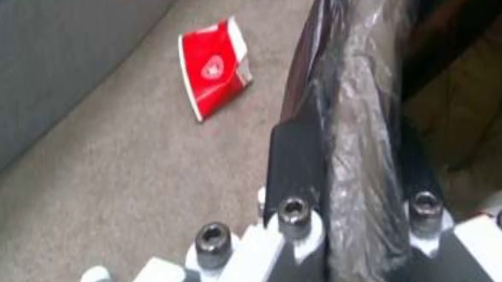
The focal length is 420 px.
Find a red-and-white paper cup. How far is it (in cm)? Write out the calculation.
Location: (211, 52)
Edges: (201, 29), (228, 101)
Size in pixels = sqrt((228 - 201)**2 + (101 - 29)**2) = 77 px
Real size ~ 12.6 cm
Depth = focal length * real size / size in pixels = 420 * 12.6 / 77 = 68.7 cm
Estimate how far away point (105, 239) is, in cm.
48.1
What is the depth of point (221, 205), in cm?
52.6
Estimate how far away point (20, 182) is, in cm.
52.2
